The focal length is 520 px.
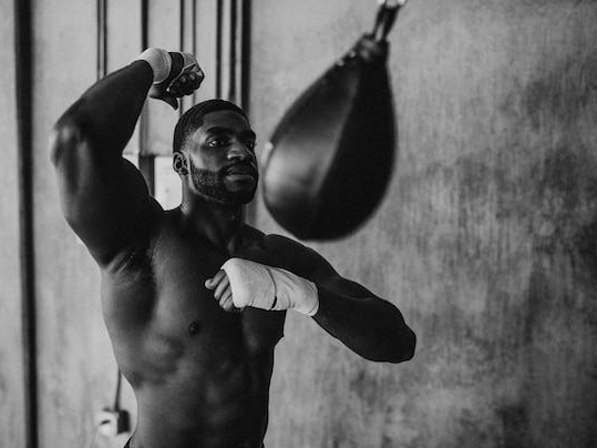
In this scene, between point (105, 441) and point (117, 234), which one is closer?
point (117, 234)

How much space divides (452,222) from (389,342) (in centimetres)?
79

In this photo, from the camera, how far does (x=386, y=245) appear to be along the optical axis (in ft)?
6.47

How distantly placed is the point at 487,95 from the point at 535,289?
69 cm

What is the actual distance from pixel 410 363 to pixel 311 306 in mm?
1010

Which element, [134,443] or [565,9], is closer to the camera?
[134,443]

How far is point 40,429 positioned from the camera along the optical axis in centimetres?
251

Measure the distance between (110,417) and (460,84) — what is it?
6.50 ft

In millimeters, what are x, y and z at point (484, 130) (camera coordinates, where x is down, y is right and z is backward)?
(-324, 643, -1815)

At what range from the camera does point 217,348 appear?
4.17ft

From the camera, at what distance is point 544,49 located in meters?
1.73

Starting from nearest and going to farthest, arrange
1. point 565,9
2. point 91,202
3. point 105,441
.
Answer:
point 91,202, point 565,9, point 105,441

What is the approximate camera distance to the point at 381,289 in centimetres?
199

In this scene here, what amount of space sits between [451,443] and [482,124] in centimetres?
117

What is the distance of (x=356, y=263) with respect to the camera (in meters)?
2.01

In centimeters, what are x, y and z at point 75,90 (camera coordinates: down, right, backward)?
(-59, -98, -227)

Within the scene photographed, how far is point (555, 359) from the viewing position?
1.81 m

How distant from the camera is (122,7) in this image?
84.4 inches

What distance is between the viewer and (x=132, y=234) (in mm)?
1235

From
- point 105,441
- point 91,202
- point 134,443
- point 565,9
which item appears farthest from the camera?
point 105,441

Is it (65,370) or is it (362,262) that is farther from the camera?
(65,370)

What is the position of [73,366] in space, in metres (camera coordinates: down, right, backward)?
(0.66, -1.04, -2.39)

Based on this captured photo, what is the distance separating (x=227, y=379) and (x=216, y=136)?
604 millimetres
